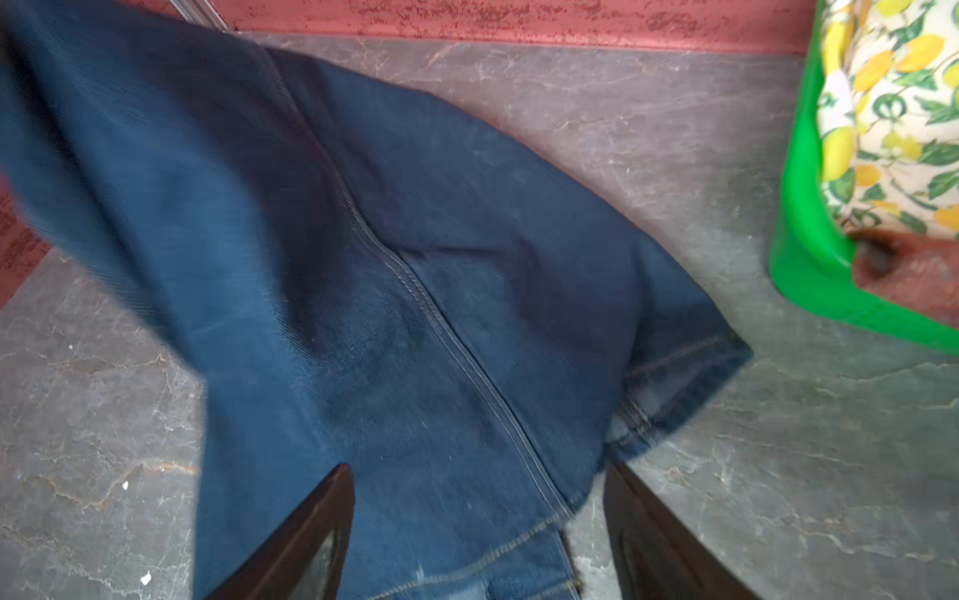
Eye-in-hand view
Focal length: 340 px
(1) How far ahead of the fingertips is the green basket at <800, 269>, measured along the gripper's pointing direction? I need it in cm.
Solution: about 13.3 cm
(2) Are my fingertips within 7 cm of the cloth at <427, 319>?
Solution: nope
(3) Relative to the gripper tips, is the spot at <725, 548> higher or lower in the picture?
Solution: lower
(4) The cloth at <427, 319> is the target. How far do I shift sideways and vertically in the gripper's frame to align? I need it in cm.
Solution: left by 2.8 cm / down by 3.2 cm
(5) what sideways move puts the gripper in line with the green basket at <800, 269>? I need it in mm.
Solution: right by 211 mm
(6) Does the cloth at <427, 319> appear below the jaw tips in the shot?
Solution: nope
